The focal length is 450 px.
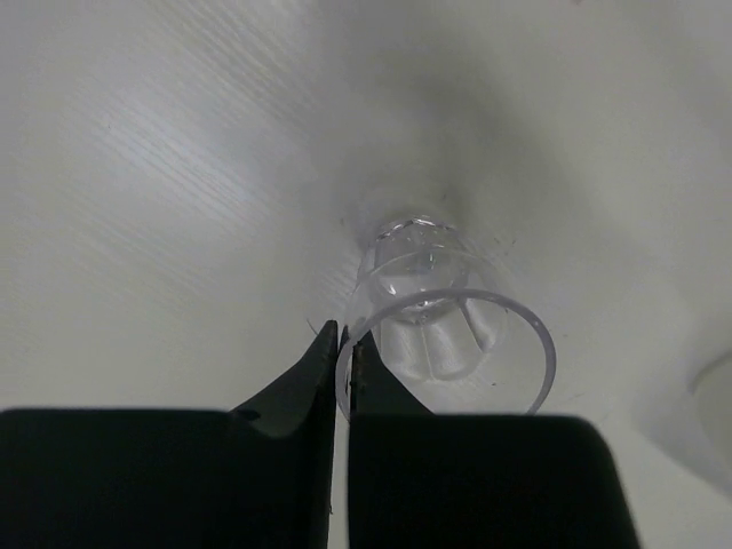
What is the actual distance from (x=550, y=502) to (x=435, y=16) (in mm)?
155

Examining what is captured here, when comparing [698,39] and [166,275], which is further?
[166,275]

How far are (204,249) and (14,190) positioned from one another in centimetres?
7.5

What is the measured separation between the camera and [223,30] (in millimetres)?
148

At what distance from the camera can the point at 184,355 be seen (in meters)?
0.22

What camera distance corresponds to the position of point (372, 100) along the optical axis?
0.16 metres

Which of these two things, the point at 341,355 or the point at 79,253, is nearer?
the point at 341,355

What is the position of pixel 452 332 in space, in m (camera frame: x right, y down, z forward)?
(0.041, 0.025, 0.213)

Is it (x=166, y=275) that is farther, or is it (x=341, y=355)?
(x=166, y=275)

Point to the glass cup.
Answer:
[446, 320]

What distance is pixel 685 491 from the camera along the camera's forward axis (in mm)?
298

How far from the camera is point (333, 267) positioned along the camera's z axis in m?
0.20

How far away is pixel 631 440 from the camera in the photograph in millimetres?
268

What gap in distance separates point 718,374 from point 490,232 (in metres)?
0.16

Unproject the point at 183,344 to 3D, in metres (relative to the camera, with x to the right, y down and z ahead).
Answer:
(-0.089, 0.032, 0.219)

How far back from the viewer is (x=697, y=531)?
12.78 inches

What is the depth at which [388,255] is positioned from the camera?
18.8 cm

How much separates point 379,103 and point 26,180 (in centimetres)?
13.9
